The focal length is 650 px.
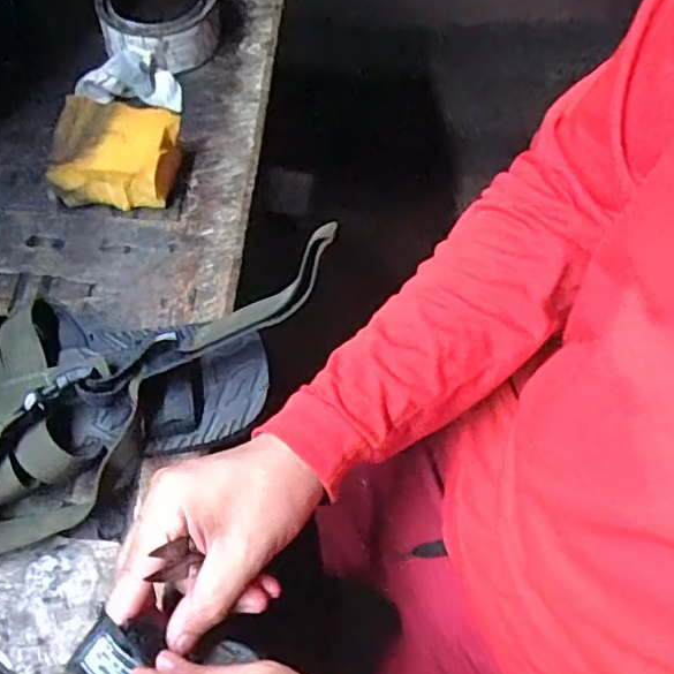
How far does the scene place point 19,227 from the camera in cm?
48.8

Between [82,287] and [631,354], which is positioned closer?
[631,354]

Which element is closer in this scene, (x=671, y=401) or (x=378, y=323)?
(x=671, y=401)

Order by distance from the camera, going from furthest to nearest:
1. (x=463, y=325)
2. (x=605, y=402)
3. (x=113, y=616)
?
(x=463, y=325) → (x=605, y=402) → (x=113, y=616)

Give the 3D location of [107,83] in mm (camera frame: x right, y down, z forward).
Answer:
(-193, -211, 545)

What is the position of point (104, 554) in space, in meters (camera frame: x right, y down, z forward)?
(-0.142, 0.132, 0.371)

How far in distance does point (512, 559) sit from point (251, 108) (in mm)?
417

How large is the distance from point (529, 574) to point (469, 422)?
0.104 meters

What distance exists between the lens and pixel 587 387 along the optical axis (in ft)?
1.132

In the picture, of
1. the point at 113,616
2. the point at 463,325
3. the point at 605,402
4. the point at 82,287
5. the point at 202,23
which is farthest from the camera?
the point at 202,23

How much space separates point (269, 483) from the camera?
32.5cm

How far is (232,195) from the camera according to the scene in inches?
20.76

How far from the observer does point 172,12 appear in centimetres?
58.9

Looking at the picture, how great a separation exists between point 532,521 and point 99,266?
0.342 m

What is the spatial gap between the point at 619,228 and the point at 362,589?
0.318 meters

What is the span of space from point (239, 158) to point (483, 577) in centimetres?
36.9

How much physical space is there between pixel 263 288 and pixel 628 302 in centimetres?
95.4

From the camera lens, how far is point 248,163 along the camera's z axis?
547 mm

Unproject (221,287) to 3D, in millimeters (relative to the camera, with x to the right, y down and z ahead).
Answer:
(-87, -36, 482)

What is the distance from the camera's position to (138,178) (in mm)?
486

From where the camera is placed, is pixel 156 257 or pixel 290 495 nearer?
pixel 290 495

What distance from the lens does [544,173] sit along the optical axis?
15.31 inches

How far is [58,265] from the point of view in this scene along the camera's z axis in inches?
18.65
